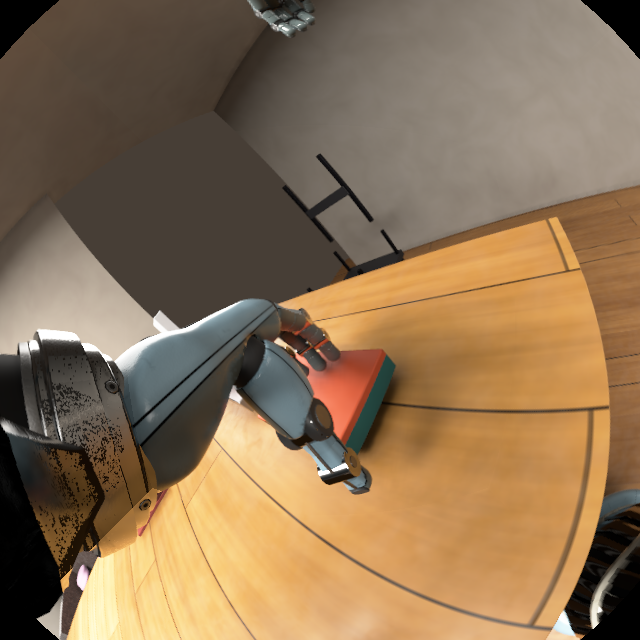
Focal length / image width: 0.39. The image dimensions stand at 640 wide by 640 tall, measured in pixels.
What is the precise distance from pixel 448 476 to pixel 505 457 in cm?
4.2

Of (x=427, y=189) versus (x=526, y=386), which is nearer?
(x=526, y=386)

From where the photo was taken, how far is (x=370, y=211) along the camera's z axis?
2.438 m

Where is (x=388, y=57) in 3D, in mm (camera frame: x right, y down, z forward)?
(531, -2033, 1093)

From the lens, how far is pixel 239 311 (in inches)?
4.52

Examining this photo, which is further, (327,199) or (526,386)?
(327,199)

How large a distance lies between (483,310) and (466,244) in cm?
13.8

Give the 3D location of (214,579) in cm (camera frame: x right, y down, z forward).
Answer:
(-12.3, 30.2, 15.5)

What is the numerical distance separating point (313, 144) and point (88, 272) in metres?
2.292

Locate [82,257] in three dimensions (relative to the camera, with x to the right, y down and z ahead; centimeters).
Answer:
(-168.2, -44.3, 114.7)

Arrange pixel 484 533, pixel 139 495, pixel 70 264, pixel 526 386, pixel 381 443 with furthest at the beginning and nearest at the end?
pixel 70 264 → pixel 381 443 → pixel 526 386 → pixel 484 533 → pixel 139 495

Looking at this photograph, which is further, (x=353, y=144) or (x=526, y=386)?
(x=353, y=144)

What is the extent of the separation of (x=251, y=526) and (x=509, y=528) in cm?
24.7

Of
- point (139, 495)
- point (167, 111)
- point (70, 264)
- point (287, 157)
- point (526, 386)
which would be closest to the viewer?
point (139, 495)

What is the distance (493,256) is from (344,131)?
7.542ft

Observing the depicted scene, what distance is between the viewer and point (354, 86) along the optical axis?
1.423 meters

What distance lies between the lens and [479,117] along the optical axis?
1.171 meters

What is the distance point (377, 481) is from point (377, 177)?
2.489 metres

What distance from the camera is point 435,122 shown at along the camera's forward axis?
1.401 metres

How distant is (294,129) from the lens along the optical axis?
1.997m

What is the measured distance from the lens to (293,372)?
11.0 cm

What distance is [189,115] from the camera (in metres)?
1.791

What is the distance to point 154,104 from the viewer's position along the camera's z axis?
1220 millimetres
